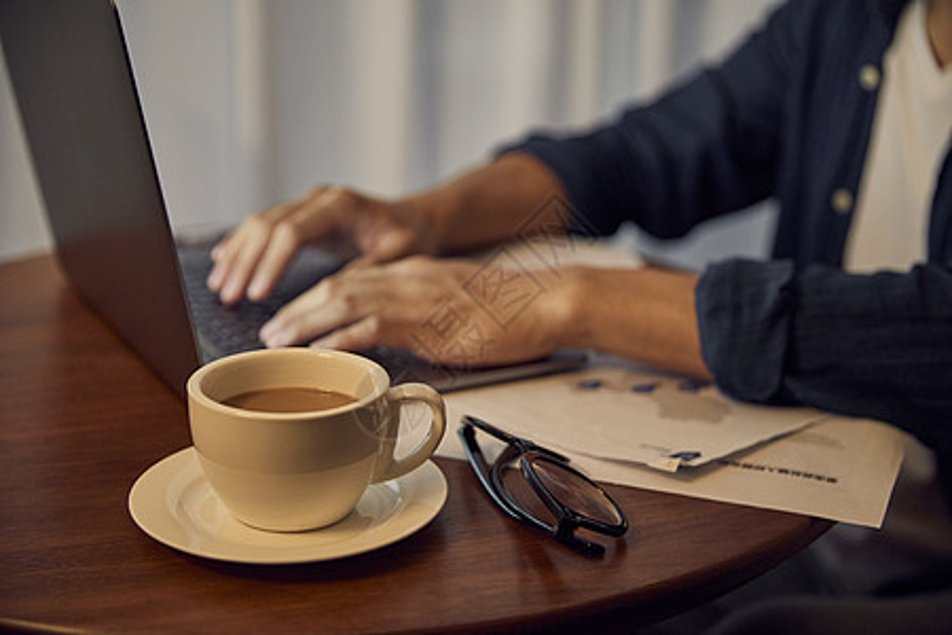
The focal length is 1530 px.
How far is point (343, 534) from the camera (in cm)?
70.4
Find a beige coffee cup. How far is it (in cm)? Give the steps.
Position in the image: (303, 441)
Endpoints: (193, 441), (445, 428)
Size in the image = sqrt((445 - 193)^2 + (441 - 428)^2) = 252 px
Real size: about 11.3 cm
Depth = focal length * real size / size in the image = 1530 * 11.3 / 252 = 68.6 cm
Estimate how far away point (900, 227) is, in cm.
126.3
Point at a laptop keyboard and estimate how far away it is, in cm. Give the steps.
Position in the image: (244, 314)
Endpoints: (191, 312), (339, 265)
Size in the image = sqrt((339 - 191)^2 + (312 - 265)^2) = 155 px
Real size: about 9.7 cm
Depth = focal length * real size / size in the image = 1530 * 9.7 / 155 = 95.7 cm
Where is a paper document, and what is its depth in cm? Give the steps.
Position in the image: (688, 426)
Endpoints: (447, 396), (895, 477)
Size in the image = sqrt((895 - 447)^2 + (477 - 396)^2) = 455 px
Real size: about 25.0 cm
Depth = focal length * real size / size in the image = 1530 * 25.0 / 455 = 84.1 cm
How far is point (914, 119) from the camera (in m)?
1.24
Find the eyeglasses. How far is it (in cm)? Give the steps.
Position in the image: (546, 490)
Endpoints: (460, 432), (616, 536)
Size in the image = sqrt((616 - 460)^2 + (536 - 432)^2) = 187 px
Real size: about 9.2 cm
Depth = focal length * real size / size in the image = 1530 * 9.2 / 187 = 75.3 cm
